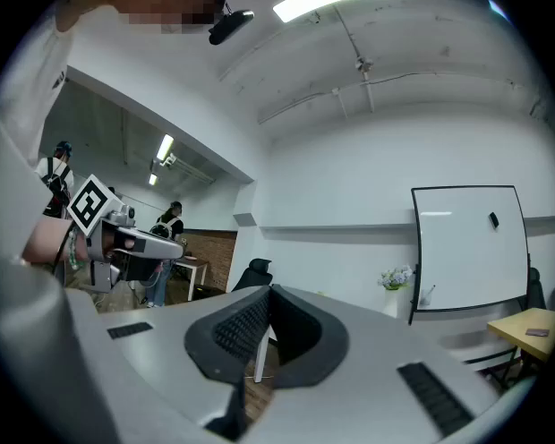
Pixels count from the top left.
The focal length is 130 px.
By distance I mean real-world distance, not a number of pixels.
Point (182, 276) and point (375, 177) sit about 4548 mm from each other.
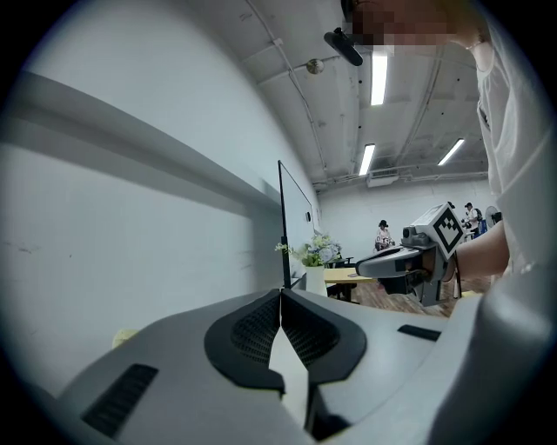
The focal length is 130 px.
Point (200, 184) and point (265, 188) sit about 528 mm from each other.
